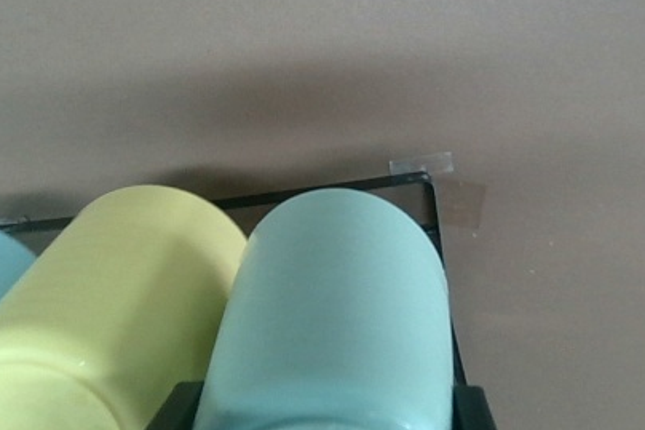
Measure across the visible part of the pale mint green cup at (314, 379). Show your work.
Physical span ≈ 5.6 cm
Edges: (206, 379), (454, 379)
Span in the image = 454 − 206 = 248 px
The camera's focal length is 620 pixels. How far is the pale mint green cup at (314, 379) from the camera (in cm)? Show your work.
Distance = focal length × physical span ÷ span in the image = 620 × 5.6 ÷ 248 = 14.0 cm
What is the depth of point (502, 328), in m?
0.325
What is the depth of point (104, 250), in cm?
18.8
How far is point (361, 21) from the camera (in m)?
0.278
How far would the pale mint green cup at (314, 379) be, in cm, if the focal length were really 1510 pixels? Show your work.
Distance = focal length × physical span ÷ span in the image = 1510 × 5.6 ÷ 248 = 34.1 cm
